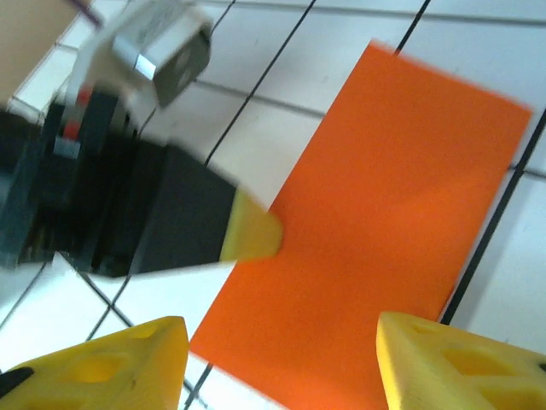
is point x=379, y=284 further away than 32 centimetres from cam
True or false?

false

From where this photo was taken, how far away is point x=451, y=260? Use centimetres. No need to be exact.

I'd estimate 17 centimetres.

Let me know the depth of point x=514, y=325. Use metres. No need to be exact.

Somewhere near 0.15 metres.

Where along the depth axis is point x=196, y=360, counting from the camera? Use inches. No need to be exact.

It's roughly 8 inches from the lens.

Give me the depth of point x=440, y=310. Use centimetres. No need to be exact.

Its depth is about 16 centimetres.

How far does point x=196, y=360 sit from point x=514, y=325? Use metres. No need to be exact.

I get 0.17 metres.

